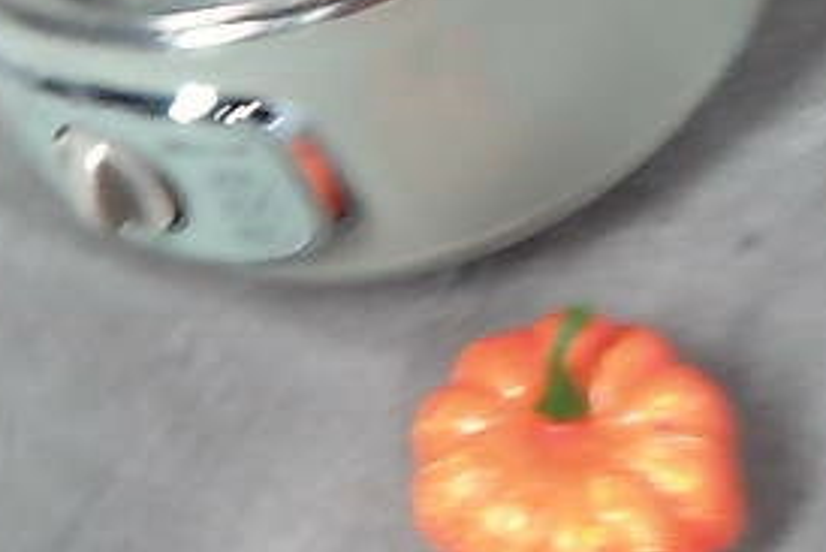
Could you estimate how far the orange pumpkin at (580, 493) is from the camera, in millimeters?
329 millimeters
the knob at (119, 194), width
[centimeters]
3.7 centimeters
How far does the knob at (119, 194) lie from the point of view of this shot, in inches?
14.6 inches
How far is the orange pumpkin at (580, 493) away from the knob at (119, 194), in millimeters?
145 millimeters
